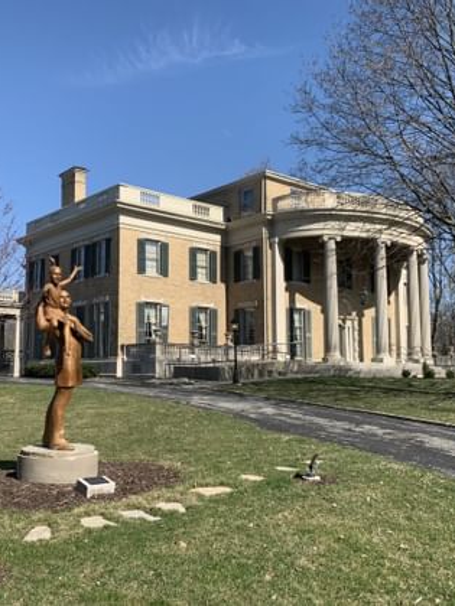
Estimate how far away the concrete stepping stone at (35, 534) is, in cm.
617.6
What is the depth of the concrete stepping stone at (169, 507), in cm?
711.1
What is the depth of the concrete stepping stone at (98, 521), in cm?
657.0
